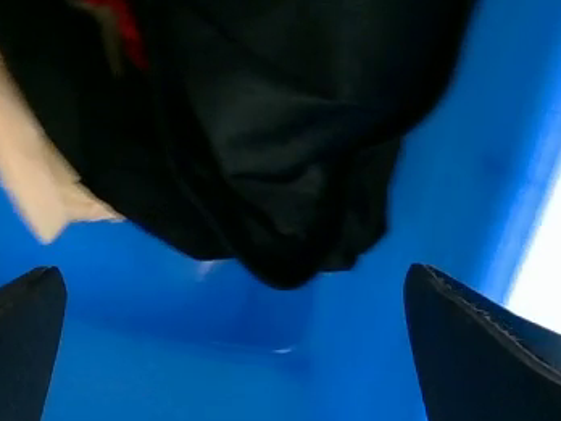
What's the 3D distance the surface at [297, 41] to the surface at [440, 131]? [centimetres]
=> Straight line: 8.3 cm.
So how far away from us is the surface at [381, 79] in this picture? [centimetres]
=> It's 22.1 cm away.
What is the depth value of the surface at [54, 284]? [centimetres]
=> Depth: 14.0 cm.
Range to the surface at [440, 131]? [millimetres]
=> Estimated at 262 mm.
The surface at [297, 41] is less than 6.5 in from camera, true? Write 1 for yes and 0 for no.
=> 0
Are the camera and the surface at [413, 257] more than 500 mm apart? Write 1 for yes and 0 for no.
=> 0
